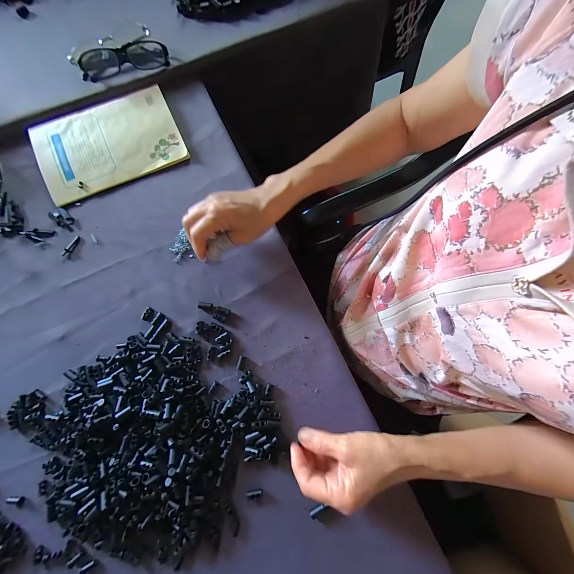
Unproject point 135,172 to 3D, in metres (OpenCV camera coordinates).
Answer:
(-0.232, -0.175, 0.394)

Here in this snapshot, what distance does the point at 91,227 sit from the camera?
38.0cm

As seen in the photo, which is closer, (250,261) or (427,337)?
(427,337)

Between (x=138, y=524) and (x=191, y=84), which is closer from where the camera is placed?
(x=138, y=524)

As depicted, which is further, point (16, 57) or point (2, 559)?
point (16, 57)

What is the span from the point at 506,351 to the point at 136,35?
65.1cm

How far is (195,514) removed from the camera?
293 mm

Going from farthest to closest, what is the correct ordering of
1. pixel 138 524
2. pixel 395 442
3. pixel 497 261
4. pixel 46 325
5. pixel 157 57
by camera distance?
pixel 157 57, pixel 46 325, pixel 138 524, pixel 395 442, pixel 497 261

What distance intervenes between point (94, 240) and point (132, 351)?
0.175 meters

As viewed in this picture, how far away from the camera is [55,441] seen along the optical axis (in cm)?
31.7

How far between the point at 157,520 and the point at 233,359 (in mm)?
191

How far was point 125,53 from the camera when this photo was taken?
16.02 inches

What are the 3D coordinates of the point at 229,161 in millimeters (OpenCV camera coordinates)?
(-90, -195, 401)

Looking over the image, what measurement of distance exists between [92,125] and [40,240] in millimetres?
194

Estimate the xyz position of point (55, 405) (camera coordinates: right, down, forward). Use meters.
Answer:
(-0.294, 0.150, 0.327)

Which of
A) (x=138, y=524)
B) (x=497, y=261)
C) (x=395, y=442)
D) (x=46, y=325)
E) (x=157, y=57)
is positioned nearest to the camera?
(x=497, y=261)

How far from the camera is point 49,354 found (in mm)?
344

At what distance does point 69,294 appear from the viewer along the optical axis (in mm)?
360

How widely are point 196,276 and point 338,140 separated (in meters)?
0.263

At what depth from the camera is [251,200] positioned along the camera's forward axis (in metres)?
0.298

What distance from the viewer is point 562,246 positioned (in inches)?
5.80

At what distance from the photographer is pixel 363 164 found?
1.090 feet

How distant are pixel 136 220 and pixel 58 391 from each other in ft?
0.821
